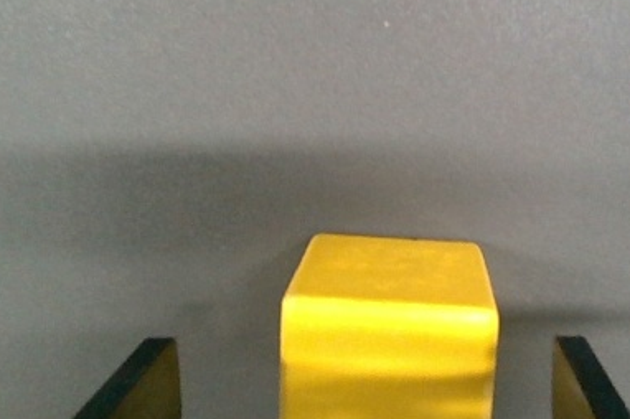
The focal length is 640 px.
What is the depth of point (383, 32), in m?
0.18
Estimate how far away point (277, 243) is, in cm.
18.9
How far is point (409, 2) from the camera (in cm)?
18.0
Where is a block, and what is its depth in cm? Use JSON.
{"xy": [388, 388], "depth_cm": 14.3}
